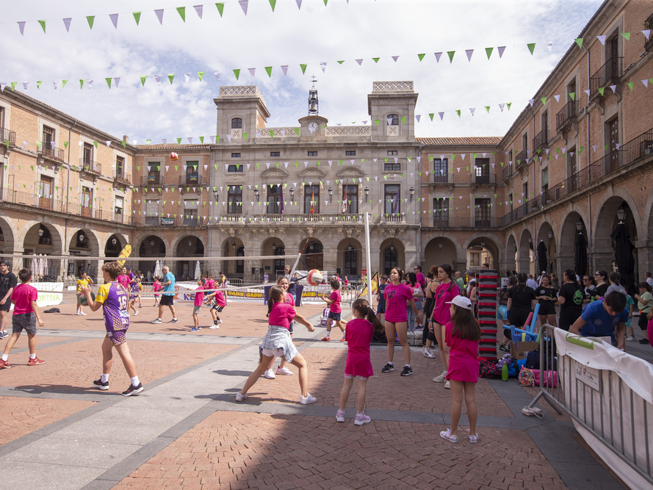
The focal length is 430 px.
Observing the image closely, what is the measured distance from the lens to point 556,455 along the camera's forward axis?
13.2 ft

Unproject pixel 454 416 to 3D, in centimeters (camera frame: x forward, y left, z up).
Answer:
(423, -125, -167)

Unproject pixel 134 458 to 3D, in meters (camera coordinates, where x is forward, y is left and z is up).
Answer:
(3.73, 1.66, -1.84)

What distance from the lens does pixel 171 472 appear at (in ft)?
11.5

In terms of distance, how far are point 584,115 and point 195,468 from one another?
21756 millimetres

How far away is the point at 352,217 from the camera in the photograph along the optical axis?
32637 mm

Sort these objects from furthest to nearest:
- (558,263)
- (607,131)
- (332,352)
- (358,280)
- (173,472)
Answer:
(358,280)
(558,263)
(607,131)
(332,352)
(173,472)

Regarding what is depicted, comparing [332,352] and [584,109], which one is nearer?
[332,352]

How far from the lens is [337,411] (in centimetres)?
493

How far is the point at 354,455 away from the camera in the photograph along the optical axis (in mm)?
3943

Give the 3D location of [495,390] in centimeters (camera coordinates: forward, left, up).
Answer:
(624, -243, -209)

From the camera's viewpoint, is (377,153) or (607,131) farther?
(377,153)

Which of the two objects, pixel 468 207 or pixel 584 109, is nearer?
pixel 584 109

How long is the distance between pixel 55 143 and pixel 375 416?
1244 inches

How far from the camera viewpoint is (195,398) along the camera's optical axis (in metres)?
5.44

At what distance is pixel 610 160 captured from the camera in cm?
1724

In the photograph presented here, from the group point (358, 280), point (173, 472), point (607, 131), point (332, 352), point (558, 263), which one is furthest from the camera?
point (358, 280)

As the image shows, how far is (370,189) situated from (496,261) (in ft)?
39.4

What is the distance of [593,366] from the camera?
3803 millimetres

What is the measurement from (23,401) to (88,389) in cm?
73

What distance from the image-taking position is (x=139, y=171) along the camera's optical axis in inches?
1446

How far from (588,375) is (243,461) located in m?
3.21

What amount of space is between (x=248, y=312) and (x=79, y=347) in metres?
8.28
